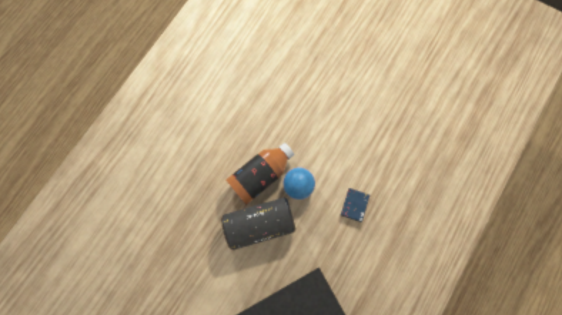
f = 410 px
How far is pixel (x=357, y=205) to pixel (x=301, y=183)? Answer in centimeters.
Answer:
11.7
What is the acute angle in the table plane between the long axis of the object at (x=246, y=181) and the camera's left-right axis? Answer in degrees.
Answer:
40
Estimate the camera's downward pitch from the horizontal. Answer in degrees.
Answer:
74
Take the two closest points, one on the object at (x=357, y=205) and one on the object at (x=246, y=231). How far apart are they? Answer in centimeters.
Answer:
8.8
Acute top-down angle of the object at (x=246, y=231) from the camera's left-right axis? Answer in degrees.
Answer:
15
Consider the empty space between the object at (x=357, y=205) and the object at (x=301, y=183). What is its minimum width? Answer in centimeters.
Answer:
6.2
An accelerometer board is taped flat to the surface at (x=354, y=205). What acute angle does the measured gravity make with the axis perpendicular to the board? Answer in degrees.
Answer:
1
